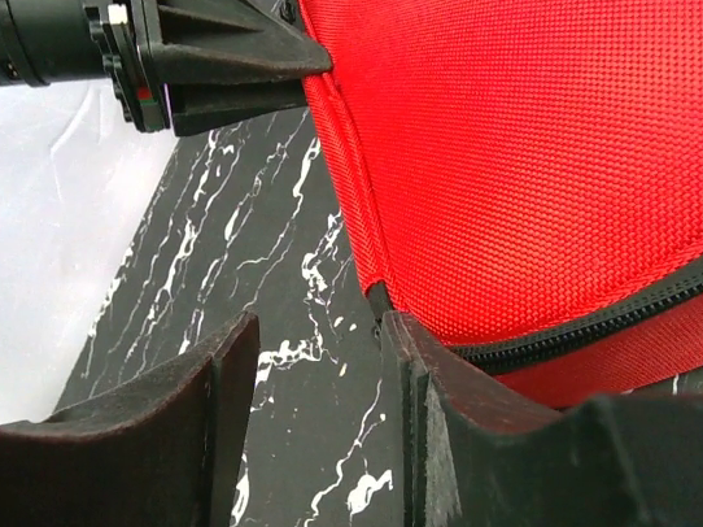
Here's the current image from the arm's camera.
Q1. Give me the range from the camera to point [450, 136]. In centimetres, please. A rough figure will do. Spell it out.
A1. Seventeen centimetres.

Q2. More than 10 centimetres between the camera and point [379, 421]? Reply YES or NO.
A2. YES.

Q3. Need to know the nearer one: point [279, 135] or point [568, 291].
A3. Point [568, 291].

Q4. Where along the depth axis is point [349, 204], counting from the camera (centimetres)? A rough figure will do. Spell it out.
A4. Nineteen centimetres.

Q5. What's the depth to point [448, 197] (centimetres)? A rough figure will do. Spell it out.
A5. Sixteen centimetres.

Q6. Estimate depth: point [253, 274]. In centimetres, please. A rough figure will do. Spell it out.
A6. Thirty-six centimetres.

